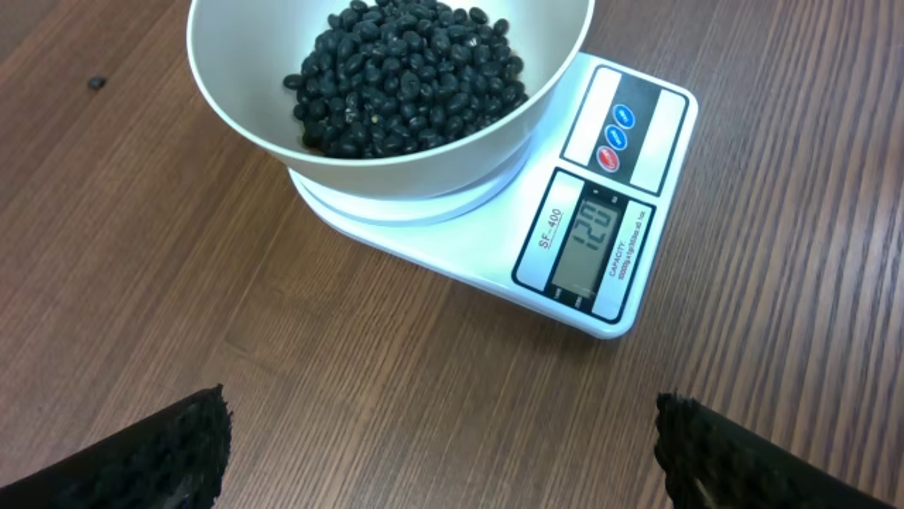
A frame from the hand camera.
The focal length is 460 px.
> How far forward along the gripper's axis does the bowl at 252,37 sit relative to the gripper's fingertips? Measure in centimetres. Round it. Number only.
18
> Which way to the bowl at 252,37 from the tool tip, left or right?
left
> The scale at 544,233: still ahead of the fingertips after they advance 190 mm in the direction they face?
no
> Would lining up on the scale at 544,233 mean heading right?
yes
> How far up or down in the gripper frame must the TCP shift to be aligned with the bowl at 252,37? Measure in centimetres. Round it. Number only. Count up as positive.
7
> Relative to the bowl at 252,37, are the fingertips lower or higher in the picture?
lower
